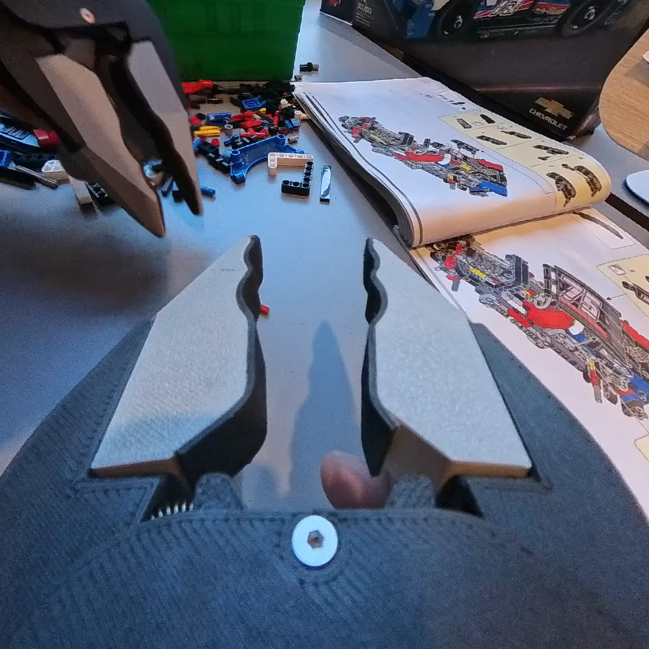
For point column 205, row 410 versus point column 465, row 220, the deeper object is point column 465, row 220.
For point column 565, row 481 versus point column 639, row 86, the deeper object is point column 639, row 86.
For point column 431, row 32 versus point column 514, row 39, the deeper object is point column 431, row 32.
